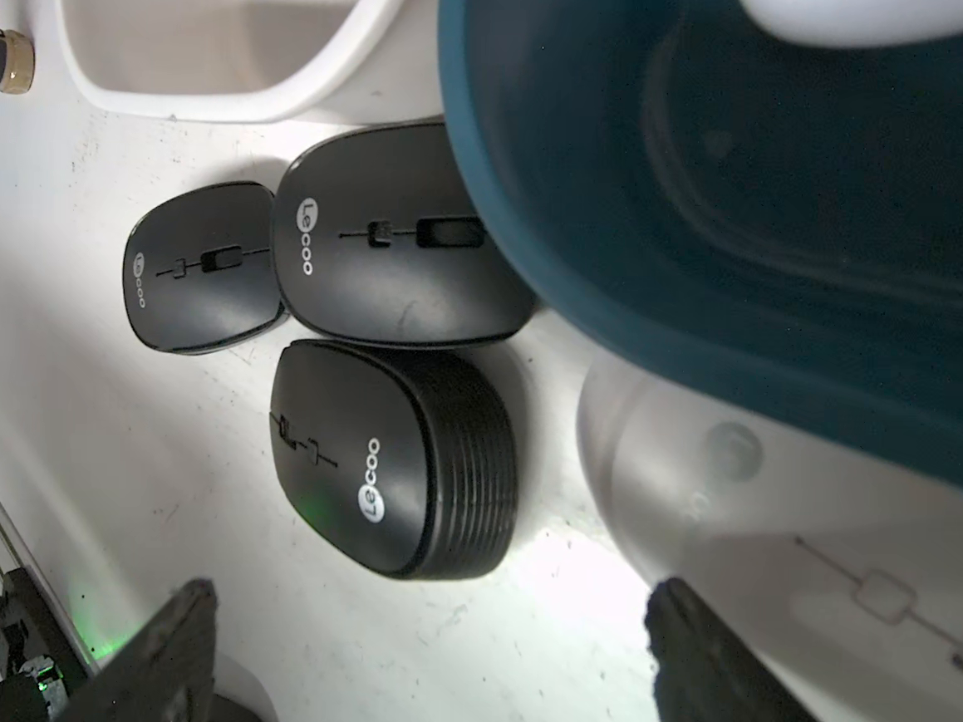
- Suppose the stray mouse near [203, 301] is moved to where the black mouse near [397, 272] now sits. Which way does it go in the image, left or right?
= right
- With only rightward moves allowed in the camera's view, which of the black mouse near [397, 272] or the stray mouse near [203, 301] should be moved to close the gap between them?
= the stray mouse
